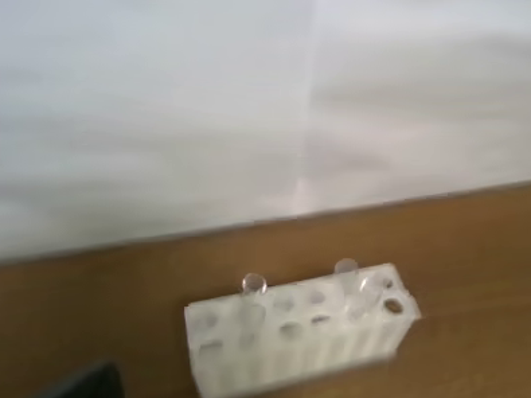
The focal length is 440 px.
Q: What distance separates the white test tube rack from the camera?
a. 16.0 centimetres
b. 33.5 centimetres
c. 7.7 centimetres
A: b
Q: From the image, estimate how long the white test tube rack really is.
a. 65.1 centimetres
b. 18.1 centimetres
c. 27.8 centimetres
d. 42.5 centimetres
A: b
